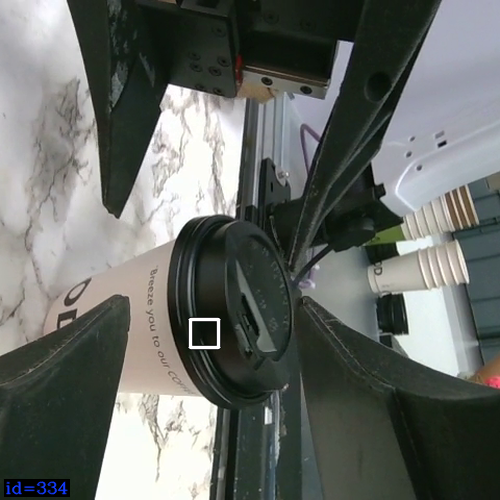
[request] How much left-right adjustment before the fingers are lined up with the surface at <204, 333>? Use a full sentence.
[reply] To be in line with the surface at <204, 333>, the fingertips should slide 3 millimeters to the left.
